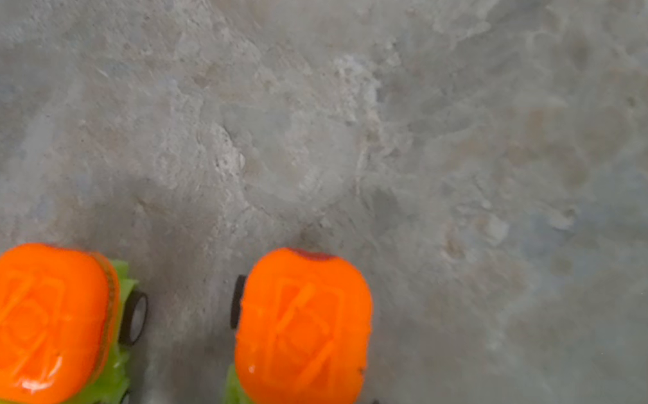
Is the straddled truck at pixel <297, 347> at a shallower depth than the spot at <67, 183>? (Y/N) Y
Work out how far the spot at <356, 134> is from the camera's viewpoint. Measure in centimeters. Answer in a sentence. The range from the camera to the spot at <356, 134> is 12.4 cm.
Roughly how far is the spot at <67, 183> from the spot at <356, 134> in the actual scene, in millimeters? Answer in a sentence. The spot at <356, 134> lies at a distance from the spot at <67, 183> of about 84 mm.
